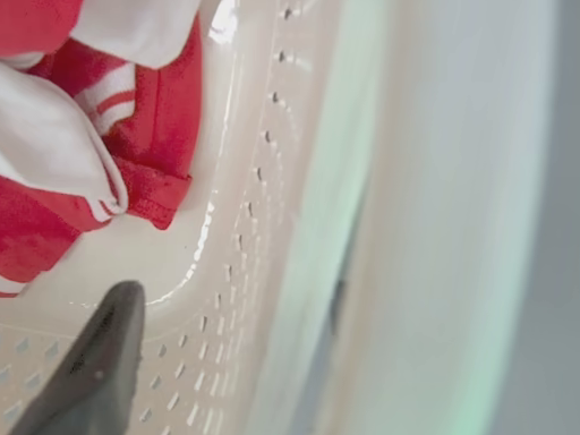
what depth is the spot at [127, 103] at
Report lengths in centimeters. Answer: 19.1
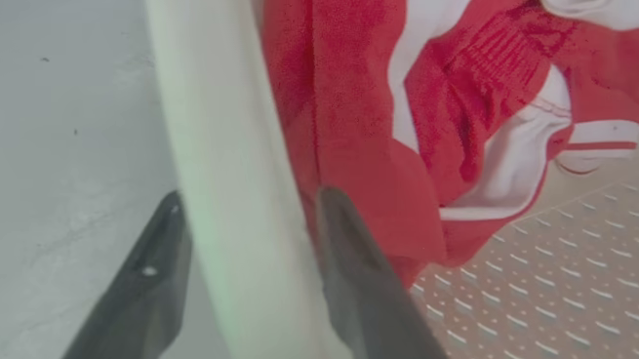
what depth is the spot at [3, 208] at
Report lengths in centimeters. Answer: 21.8
